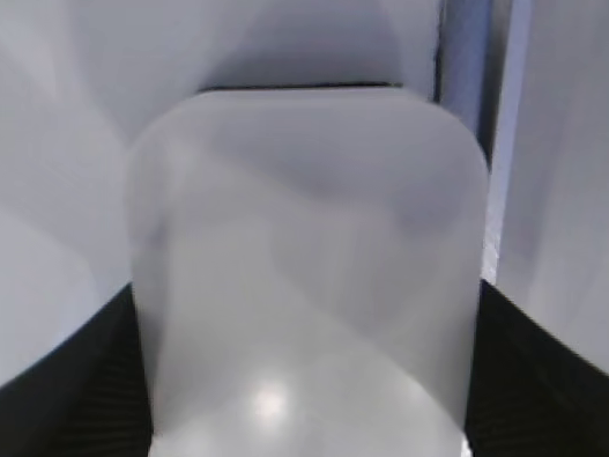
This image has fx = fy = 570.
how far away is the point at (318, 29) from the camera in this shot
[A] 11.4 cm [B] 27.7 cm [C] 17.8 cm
[A] 11.4 cm
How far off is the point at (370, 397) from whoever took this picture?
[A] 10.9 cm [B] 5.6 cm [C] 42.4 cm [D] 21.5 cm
[A] 10.9 cm
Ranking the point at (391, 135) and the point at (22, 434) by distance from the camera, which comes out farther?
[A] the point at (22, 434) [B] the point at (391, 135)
[B] the point at (391, 135)
